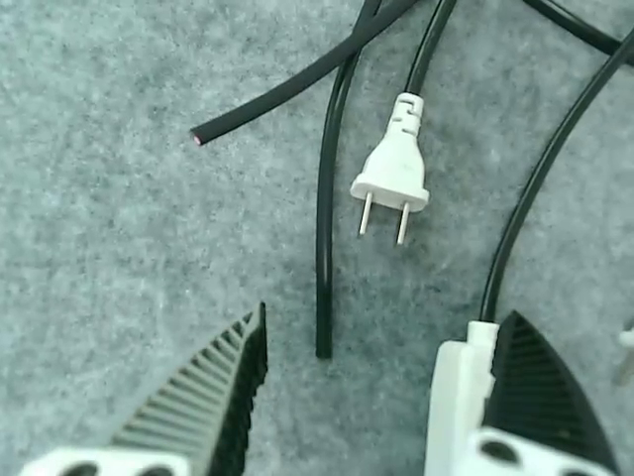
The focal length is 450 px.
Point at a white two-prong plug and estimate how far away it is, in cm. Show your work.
Pixel: (390, 180)
Edges: (369, 155), (423, 183)
Apparent size = sqrt((423 - 369)**2 + (183 - 155)**2) = 61 px
Physical size ~ 1.8 cm
Depth = focal length * physical size / apparent size = 450 * 1.8 / 61 = 13.3 cm
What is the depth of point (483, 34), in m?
0.147
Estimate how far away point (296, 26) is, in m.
0.144
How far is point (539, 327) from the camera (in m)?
0.153
